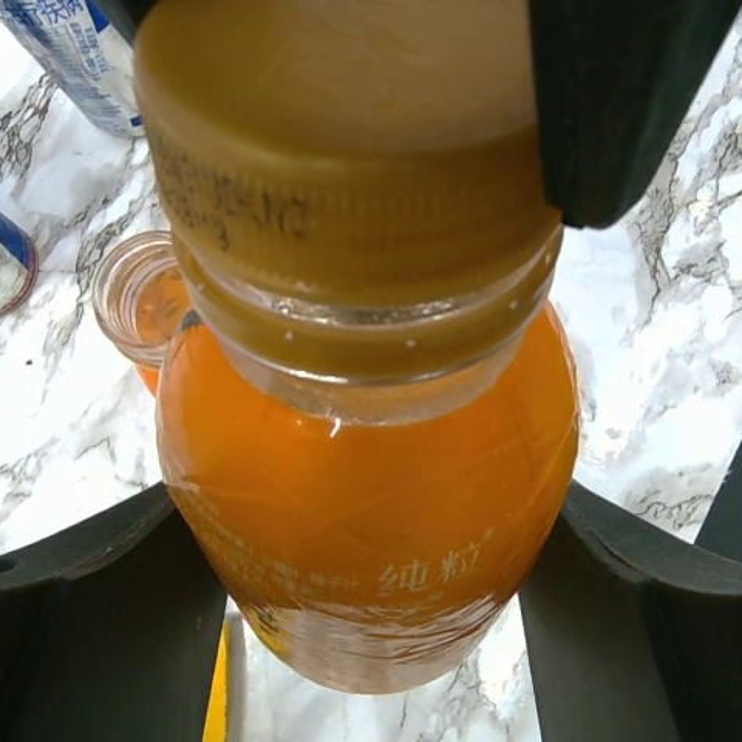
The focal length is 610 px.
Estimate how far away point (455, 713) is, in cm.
25.2
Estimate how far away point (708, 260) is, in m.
0.284
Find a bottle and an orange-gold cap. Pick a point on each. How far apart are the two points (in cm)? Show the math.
Bottle: at (368, 418), depth: about 6.2 cm
Orange-gold cap: at (343, 146), depth: about 4.1 cm
Gap across the image: about 2.0 cm
Depth gap = 6.2 - 4.1 = 2.1 cm
Straight-line distance = sqrt(gap across the image^2 + depth gap^2) = sqrt(2.0^2 + 2.1^2) = 2.9 cm
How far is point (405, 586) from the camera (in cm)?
7.4
